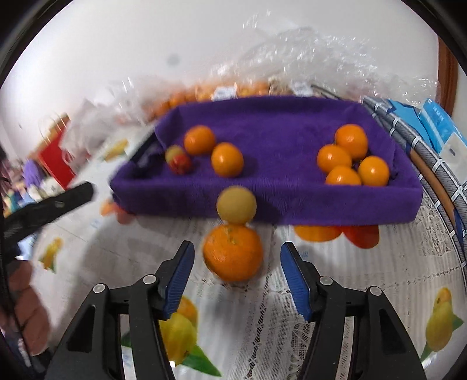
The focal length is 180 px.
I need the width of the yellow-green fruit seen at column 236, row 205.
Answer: 28 mm
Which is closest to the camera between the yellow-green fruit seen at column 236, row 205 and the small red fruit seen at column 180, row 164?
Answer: The yellow-green fruit
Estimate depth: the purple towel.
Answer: 127 mm
